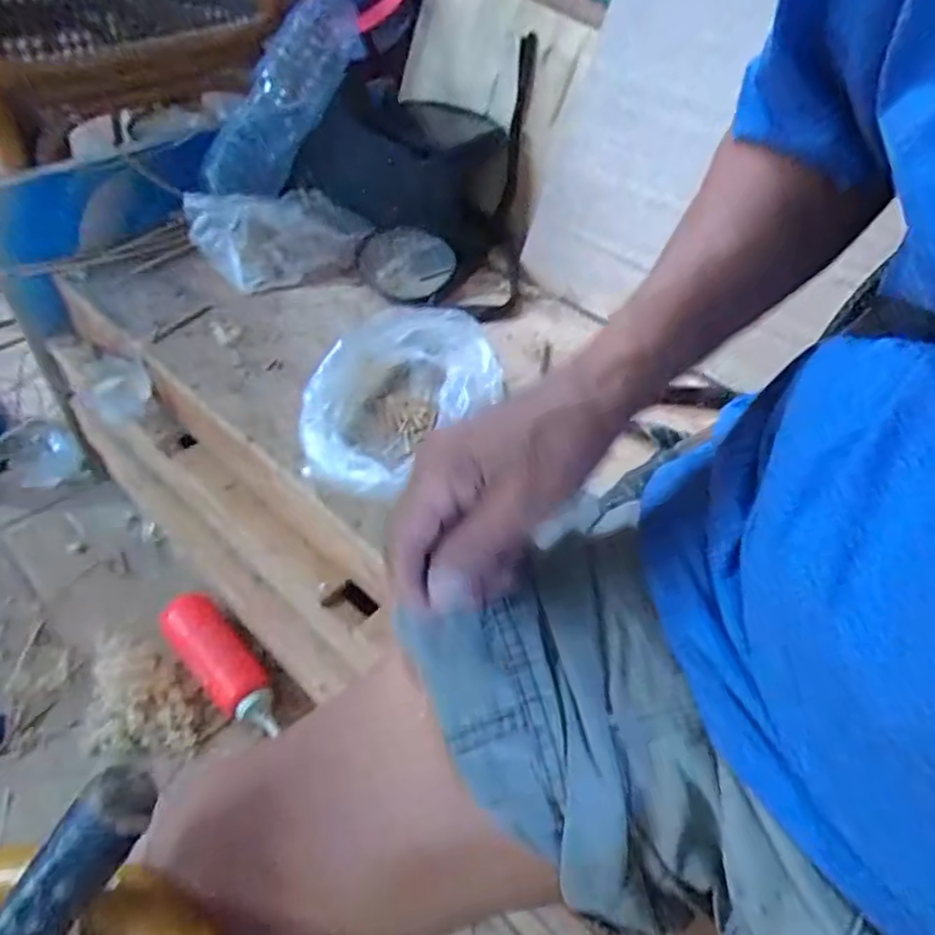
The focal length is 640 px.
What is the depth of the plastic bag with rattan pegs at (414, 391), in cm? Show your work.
Edge pixels: (305, 474), (473, 319)
Physical span ≈ 17.7 cm
Span in the image = sqrt((473 - 305)^2 + (474 - 319)^2) = 229 px
Distance from the camera = focal length * physical span / span in the image = 640 * 17.7 / 229 = 49.5 cm
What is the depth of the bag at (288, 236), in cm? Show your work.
Edge pixels: (189, 236), (371, 231)
Physical span ≈ 18.8 cm
Span in the image = sqrt((371 - 189)^2 + (236 - 231)^2) = 182 px
Distance from the camera = focal length * physical span / span in the image = 640 * 18.8 / 182 = 66.1 cm
